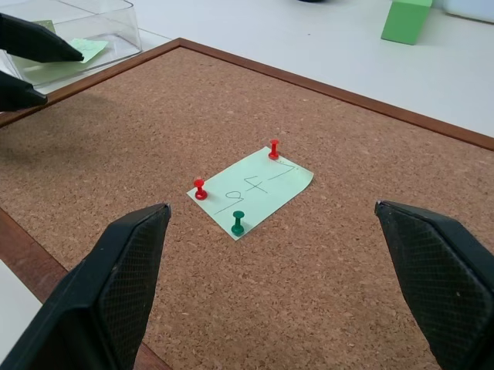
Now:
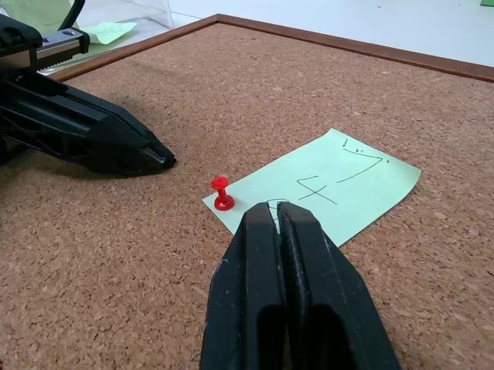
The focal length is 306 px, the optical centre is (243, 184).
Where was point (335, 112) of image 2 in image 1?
[269, 131]
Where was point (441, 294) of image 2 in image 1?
[317, 236]
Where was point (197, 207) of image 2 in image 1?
[184, 198]
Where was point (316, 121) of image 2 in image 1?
[256, 138]
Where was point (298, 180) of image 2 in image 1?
[245, 179]
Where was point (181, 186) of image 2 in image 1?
[171, 185]
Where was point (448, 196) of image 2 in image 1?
[329, 186]
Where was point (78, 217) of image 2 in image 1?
[106, 207]
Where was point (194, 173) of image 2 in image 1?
[179, 176]
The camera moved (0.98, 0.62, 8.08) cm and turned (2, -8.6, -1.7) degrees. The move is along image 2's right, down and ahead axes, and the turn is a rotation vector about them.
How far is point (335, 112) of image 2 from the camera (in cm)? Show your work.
Match in image 1: (269, 131)
Lens distortion: small
Corrected for the turn = (269, 131) rotated by (-2, 8.6, 1.7) degrees = (317, 142)
Parallax in y = 142 − 112 = 30 px
Pixels from centre = 142 − 184 = -42 px
Depth = (focal length × move down − pixels from centre × move ahead) / parallax = (306 × 0.62 − (-42) × 8.08) / 30 = (189.72 − (-339.36)) / 30 = 529.08 / 30 = 17.6 cm
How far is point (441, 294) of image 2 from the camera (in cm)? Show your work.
Match in image 1: (317, 236)
Lens distortion: small
Corrected for the turn = (317, 236) rotated by (-2, 8.6, 1.7) degrees = (367, 253)
Parallax in x = 367 − 441 = -74 px
Pixels from centre = 367 − 243 = 124 px
Depth = (focal length × move right − pixels from centre × move ahead) / parallax = (306 × 0.98 − 124 × 8.08) / (-74) = (299.88 − 1001.92) / (-74) = -702.04 / (-74) = 9.5 cm
